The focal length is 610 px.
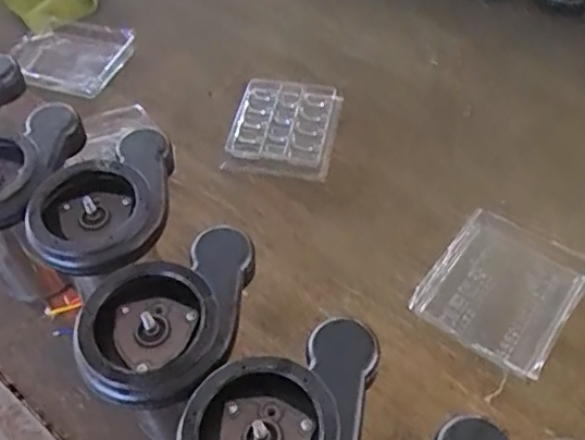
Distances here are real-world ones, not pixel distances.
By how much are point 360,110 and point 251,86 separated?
0.549 ft

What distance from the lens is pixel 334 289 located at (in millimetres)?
712

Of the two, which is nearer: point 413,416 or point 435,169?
point 413,416

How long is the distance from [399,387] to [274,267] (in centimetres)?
20.4

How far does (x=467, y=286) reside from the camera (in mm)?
701

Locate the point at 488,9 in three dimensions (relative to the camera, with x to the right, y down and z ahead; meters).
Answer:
(0.343, -0.367, 1.072)

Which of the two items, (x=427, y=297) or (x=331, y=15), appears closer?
(x=427, y=297)

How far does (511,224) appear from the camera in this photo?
734 mm

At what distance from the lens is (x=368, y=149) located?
83.7cm

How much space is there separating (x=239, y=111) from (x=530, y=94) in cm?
42.9

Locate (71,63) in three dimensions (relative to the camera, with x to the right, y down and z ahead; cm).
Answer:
(-36.2, -25.6, 100.6)

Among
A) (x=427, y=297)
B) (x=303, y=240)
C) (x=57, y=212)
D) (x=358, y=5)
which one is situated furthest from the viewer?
(x=358, y=5)

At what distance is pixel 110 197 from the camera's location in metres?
0.58

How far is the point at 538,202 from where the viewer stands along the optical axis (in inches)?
30.37

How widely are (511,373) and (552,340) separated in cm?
5.5

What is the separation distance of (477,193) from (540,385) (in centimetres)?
25.9

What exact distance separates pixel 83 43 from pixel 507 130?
2.243 ft

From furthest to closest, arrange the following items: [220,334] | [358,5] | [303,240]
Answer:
[358,5]
[303,240]
[220,334]

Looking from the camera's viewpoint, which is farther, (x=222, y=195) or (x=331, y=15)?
(x=331, y=15)

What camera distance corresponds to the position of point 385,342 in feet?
2.17

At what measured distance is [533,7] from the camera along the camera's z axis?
106.7 cm

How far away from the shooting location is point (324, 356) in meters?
0.46

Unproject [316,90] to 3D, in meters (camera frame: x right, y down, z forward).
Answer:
(0.036, -0.190, 0.904)
